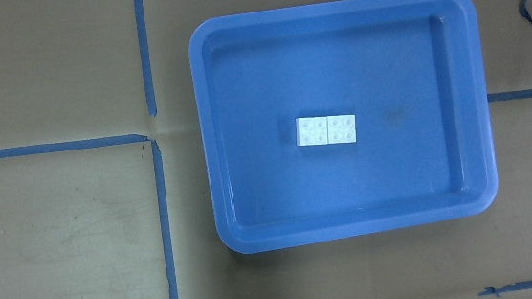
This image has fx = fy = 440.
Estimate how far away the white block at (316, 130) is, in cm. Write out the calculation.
Real size ≈ 3.6 cm
Endpoints: (297, 132), (328, 130)
Apparent size = √((328 - 297)² + (132 - 130)²) = 31 px
Distance = focal length · real size / apparent size = 440 · 3.6 / 31 = 51.1 cm
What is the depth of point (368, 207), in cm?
53.9
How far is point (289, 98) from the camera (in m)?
0.529
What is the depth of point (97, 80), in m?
0.514
